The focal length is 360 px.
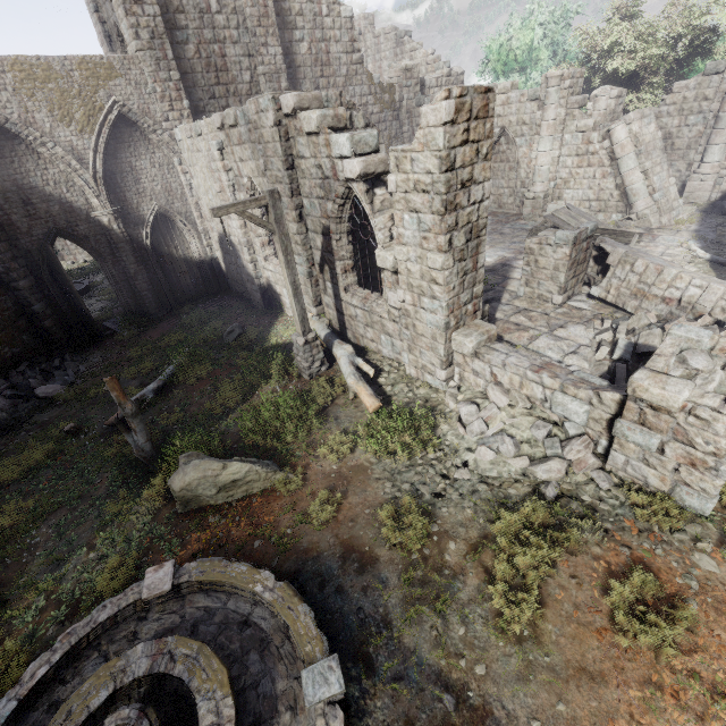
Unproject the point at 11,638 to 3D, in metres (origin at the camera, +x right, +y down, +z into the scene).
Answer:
(-5.07, 3.98, 5.25)

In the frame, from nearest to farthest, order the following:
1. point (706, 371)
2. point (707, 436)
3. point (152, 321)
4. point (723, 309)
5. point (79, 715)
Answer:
point (79, 715) → point (707, 436) → point (706, 371) → point (723, 309) → point (152, 321)

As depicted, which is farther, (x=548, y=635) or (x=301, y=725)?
(x=548, y=635)

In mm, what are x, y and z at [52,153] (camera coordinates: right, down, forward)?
(-11478, -7743, 13430)

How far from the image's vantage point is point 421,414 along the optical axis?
7906 millimetres

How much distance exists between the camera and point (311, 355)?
9.88 m

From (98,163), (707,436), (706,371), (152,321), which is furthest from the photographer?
(152,321)

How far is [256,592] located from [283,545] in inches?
39.0

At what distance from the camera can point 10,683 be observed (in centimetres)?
471

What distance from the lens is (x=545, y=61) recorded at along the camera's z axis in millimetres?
28906

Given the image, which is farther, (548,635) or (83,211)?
(83,211)

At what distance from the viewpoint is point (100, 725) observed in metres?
3.49

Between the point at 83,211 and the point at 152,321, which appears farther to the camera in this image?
the point at 152,321

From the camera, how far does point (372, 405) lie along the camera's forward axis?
776 cm

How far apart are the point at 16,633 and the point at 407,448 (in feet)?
22.0

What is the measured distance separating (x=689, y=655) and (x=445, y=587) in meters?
2.65

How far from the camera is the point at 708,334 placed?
17.0 feet

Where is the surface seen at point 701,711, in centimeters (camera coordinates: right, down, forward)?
(339, 349, 364)

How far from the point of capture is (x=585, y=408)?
20.0 ft

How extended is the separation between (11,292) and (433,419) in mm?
16276

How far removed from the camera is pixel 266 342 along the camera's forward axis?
12.8m

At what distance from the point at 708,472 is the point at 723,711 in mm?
2578

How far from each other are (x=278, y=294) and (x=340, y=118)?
7.38 metres
